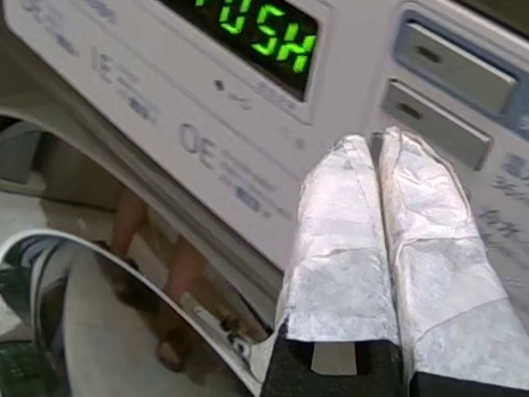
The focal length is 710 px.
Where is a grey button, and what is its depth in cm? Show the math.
Location: (471, 147)
Endpoints: (386, 94), (485, 155)
Span in the image = √((485 - 386)² + (155 - 94)²) = 116 px
Real span ≈ 2.7 cm
Depth = focal length · real span / span in the image = 710 · 2.7 / 116 = 16.5 cm
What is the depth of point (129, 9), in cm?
22.6
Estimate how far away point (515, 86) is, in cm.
14.7
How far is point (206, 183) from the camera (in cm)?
23.1
